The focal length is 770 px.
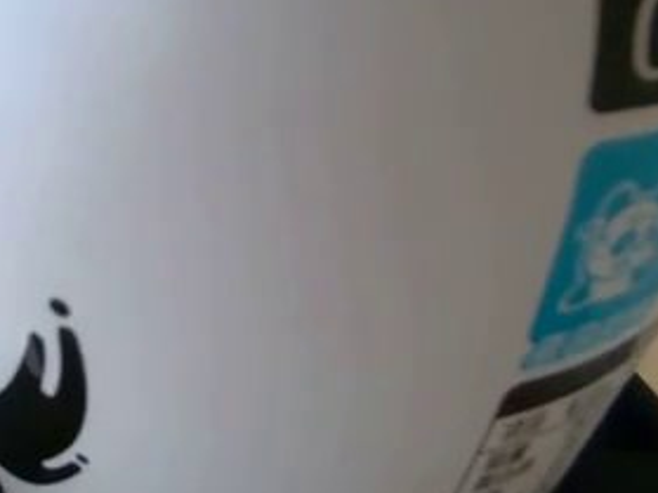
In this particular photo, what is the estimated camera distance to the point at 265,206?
0.167 ft

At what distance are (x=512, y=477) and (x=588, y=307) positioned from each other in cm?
1.9

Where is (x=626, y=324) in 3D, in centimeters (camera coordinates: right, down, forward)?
(2.3, 0.6, 6.6)

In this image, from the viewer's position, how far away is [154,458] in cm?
6.2

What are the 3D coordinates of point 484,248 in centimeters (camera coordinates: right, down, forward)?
(1.0, 0.0, 5.5)

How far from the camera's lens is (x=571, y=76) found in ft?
0.169

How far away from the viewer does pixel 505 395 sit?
64 mm

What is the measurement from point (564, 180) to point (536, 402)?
20 mm

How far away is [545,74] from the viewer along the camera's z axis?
0.051m

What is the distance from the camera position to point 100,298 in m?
0.054

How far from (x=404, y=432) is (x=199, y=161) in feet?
0.091

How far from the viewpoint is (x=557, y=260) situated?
5.8 centimetres

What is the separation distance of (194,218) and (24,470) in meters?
0.035

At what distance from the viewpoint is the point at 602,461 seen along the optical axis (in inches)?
3.35

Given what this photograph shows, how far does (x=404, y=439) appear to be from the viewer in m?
0.063

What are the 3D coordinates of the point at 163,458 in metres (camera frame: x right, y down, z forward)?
(-0.013, 0.017, 0.062)

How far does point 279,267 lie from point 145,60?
1.6 cm
